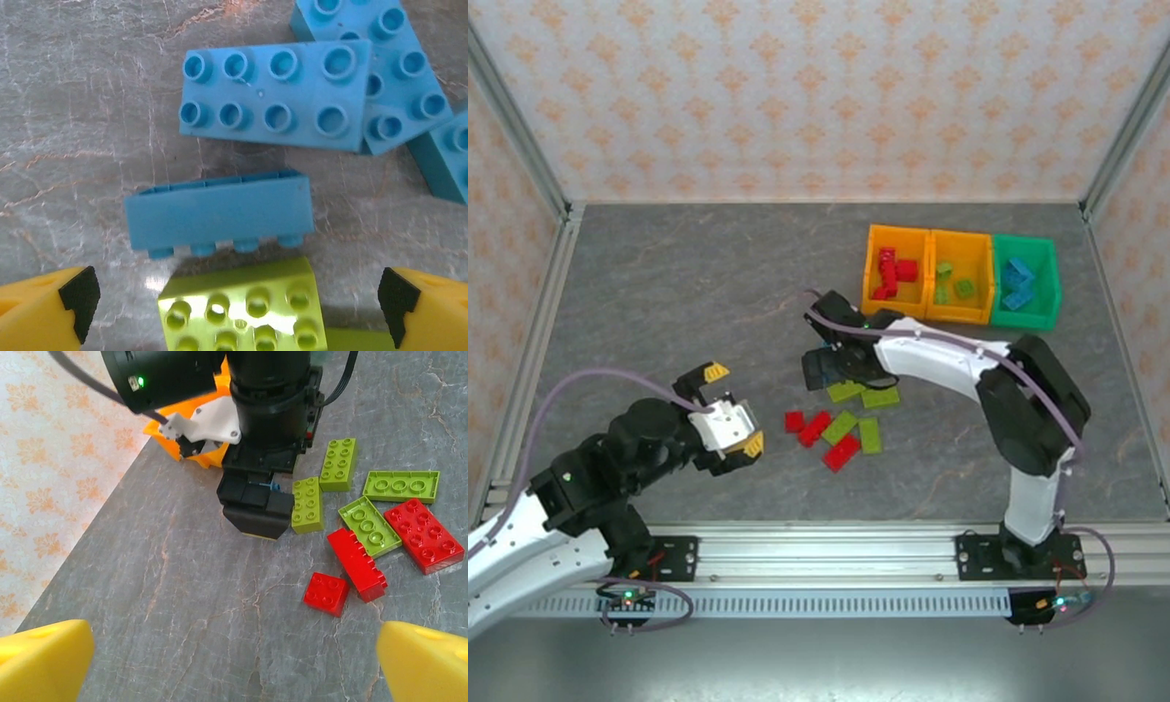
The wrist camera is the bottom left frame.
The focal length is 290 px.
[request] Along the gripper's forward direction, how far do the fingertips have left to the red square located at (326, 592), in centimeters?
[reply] 14.4 cm.
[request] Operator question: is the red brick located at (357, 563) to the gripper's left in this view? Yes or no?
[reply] No.
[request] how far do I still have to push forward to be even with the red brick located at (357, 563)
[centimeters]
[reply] 14.5 cm.
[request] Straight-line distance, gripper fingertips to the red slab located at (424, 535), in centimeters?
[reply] 22.9 cm.
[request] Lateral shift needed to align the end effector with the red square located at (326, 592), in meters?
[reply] Right by 0.085 m.
